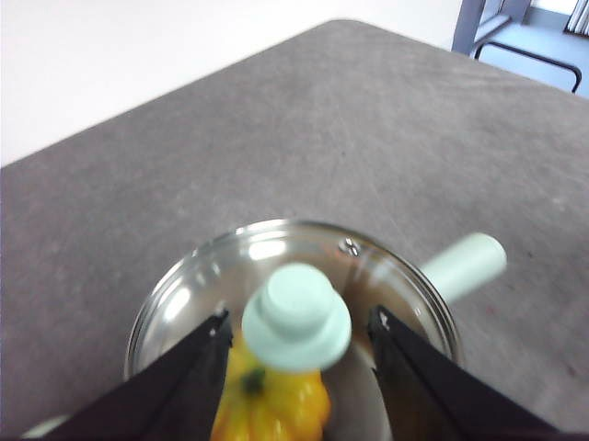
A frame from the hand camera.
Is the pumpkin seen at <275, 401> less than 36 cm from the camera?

Yes.

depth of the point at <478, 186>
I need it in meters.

About 0.505 m.

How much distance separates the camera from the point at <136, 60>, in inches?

About 22.8 in.

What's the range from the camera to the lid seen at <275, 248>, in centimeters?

About 25.0 cm.

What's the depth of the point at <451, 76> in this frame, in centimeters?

About 69.5 cm.

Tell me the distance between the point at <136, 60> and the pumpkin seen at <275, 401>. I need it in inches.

About 20.7 in.

